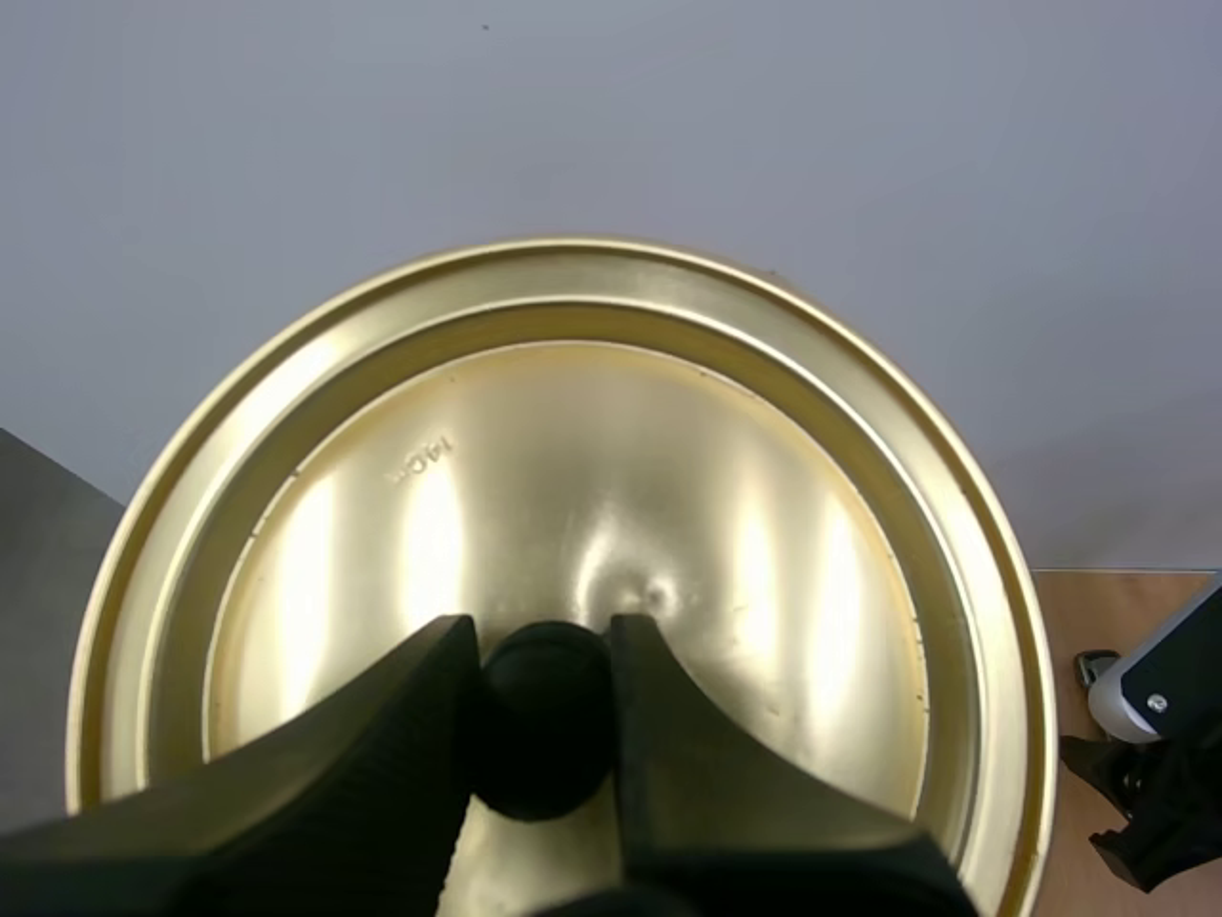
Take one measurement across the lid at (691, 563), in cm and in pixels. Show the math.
True size: about 15.9 cm
Endpoints: (135, 501), (1036, 603)
Apparent size = sqrt((1036 - 135)^2 + (603 - 501)^2) = 907 px
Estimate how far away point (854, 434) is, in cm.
13.7
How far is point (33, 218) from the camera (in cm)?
29.0
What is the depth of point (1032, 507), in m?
0.429
